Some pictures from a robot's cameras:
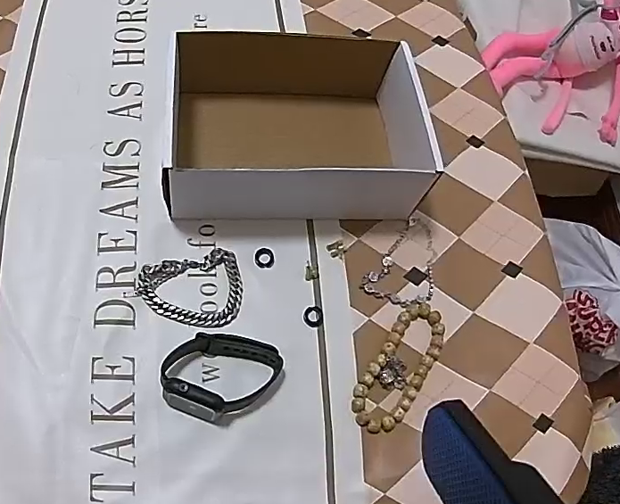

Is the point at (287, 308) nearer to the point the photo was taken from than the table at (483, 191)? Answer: Yep
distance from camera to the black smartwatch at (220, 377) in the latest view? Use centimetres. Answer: 34.0 cm
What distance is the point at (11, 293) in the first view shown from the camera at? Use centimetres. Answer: 32.9 cm
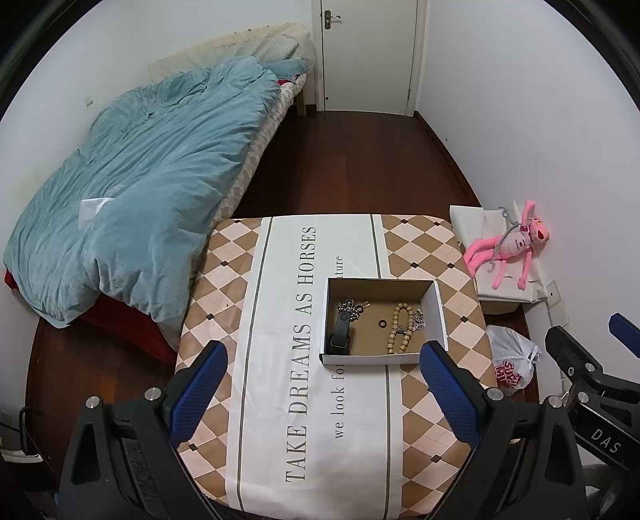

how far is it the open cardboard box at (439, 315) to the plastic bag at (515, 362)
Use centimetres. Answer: 55.1 cm
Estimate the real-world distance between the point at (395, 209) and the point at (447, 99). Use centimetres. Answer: 102.0 cm
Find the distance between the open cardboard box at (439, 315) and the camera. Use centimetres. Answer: 32.9 cm
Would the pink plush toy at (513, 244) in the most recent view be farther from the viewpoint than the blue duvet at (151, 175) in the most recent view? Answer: Yep
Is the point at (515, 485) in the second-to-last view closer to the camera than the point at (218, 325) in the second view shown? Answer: Yep
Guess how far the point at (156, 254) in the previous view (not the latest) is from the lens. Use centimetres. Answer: 36.3 cm
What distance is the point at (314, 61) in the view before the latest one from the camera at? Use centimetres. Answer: 40.6 cm
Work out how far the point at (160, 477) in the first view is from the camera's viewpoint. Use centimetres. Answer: 30.7 cm
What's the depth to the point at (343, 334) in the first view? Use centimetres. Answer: 36.8 cm
